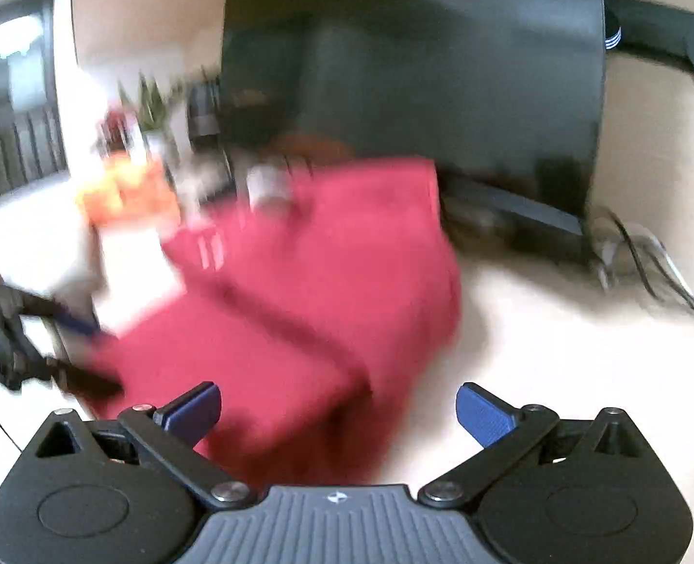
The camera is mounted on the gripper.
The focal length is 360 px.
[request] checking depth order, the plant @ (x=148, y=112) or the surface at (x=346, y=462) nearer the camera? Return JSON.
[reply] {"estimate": "surface at (x=346, y=462)"}
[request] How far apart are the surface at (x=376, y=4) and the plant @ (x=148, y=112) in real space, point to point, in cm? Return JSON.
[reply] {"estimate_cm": 96.2}
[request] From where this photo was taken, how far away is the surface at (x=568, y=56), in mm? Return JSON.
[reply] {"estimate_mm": 229}
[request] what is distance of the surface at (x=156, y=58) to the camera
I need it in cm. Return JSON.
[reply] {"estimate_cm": 124.0}
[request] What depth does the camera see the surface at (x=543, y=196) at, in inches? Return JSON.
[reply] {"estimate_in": 11.8}
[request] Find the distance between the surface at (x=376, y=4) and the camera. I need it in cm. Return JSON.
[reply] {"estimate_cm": 35.0}
